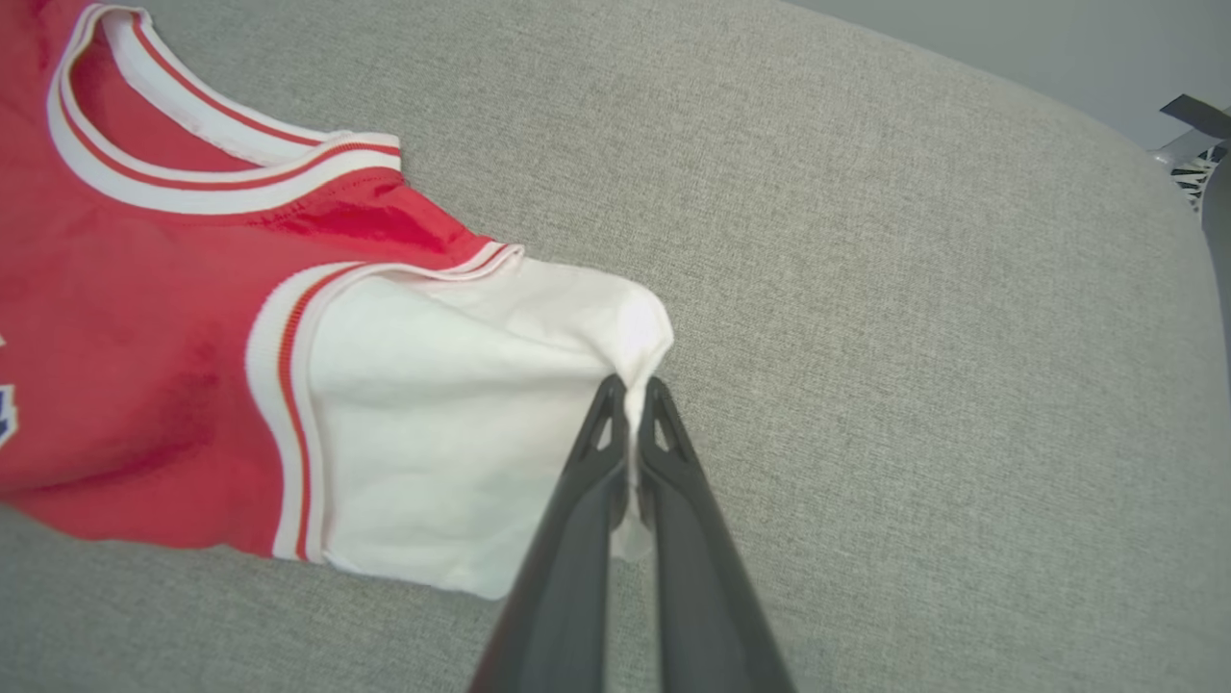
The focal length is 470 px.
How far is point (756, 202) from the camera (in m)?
0.201
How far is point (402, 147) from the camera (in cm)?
19.2
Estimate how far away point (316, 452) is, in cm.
13.1
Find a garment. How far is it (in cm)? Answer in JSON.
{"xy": [145, 337], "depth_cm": 14.6}
